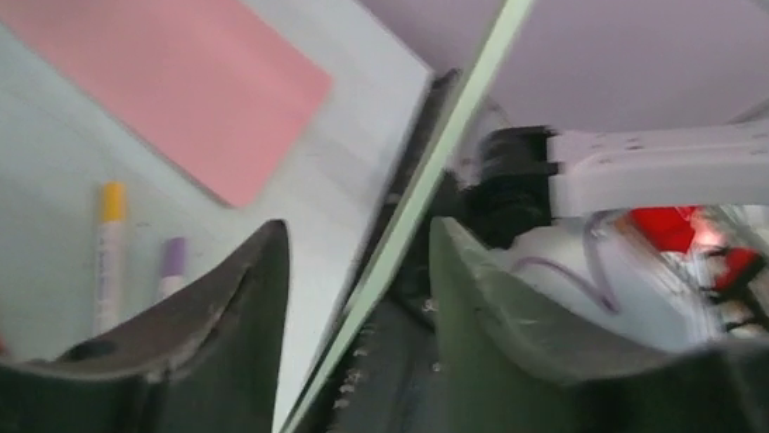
To extend this photo's scene beyond the gripper, continuing away from the purple pen located at (175, 272), should I add canvas on the right or left edge? Answer: right
Which vertical line of a 3x3 composition grid lies closer to the purple pen located at (175, 272): left or right? Answer: left
